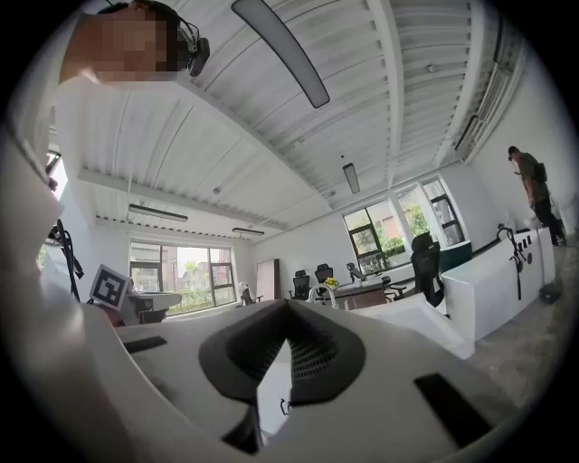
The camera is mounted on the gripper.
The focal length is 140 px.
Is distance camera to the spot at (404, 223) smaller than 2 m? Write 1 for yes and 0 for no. 0
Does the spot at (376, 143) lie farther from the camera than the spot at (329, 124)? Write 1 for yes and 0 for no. 1
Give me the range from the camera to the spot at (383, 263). 3.27 m
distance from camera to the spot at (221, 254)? 4.33 m
